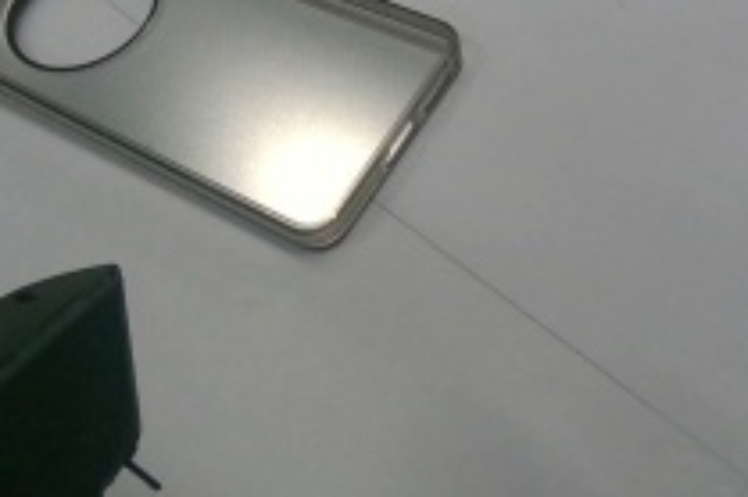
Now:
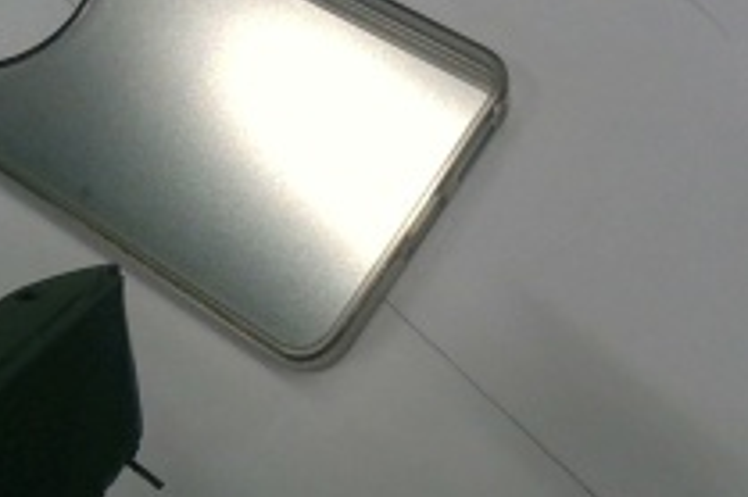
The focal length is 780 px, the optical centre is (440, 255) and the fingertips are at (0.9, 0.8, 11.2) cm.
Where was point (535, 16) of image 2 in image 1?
[478, 1]
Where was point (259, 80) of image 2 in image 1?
[274, 61]
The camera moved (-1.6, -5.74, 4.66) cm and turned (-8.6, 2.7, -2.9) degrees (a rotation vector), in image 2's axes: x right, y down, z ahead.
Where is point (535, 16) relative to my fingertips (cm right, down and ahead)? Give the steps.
Match in image 1: (478, 1)
Lens distortion: small
Without the rotation = (478, 1) rotated by (8.6, -2.7, 2.9) degrees = (459, -134)
Parallax in y = -134 - 16 = -150 px
Pixels from centre = -134 - 255 = -389 px
Depth = (focal length * move down - pixels from centre * move ahead) / parallax = (780 * (-5.74) - (-389) * 4.66) / (-150) = (-4477.2 - (-1812.74)) / (-150) = -2664.46 / (-150) = 17.8 cm
Right of the camera = (x - centre x) * depth / focal length = (535 - 440) * 17.8 / 780 = 2.2 cm
Down from the camera = (y - centre y) * depth / focal length = (16 - 255) * 17.8 / 780 = -5.5 cm
Offset = (right, down, depth) - fingertips = (2.2, -5.5, 17.8) - (0.9, 0.8, 11.2) = (1.3, -6.3, 6.6) cm
Between the fingers? no
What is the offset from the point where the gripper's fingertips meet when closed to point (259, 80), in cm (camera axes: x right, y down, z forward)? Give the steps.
Match in image 1: (274, 61)
Lens distortion: small
Without the rotation = (274, 61) rotated by (8.6, -2.7, 2.9) degrees = (239, -82)
Parallax in y = -82 - 80 = -162 px
Pixels from centre = -82 - 255 = -337 px
Depth = (focal length * move down - pixels from centre * move ahead) / parallax = (780 * (-5.74) - (-337) * 4.66) / (-162) = (-4477.2 - (-1570.42)) / (-162) = -2906.78 / (-162) = 17.9 cm
Right of the camera = (x - centre x) * depth / focal length = (259 - 440) * 17.9 / 780 = -4.2 cm
Down from the camera = (y - centre y) * depth / focal length = (80 - 255) * 17.9 / 780 = -4.0 cm
Offset = (right, down, depth) - fingertips = (-4.2, -4.0, 17.9) - (0.9, 0.8, 11.2) = (-5.1, -4.8, 6.7) cm
Between the fingers? no
